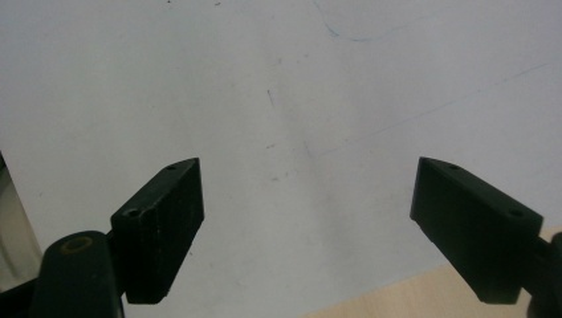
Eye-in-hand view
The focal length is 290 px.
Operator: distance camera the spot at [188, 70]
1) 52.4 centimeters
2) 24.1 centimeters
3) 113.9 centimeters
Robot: 2
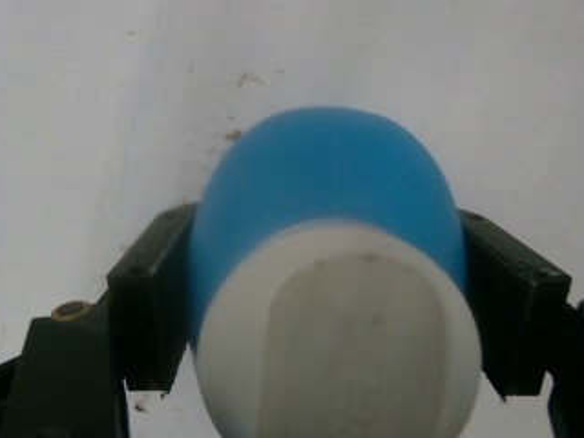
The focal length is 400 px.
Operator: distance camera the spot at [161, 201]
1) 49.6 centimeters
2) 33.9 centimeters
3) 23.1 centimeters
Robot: 3
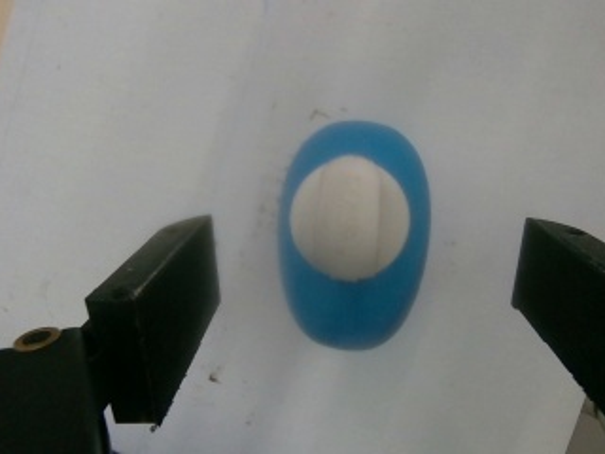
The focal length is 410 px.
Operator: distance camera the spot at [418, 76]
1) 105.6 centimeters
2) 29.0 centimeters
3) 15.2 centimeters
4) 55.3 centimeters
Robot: 2
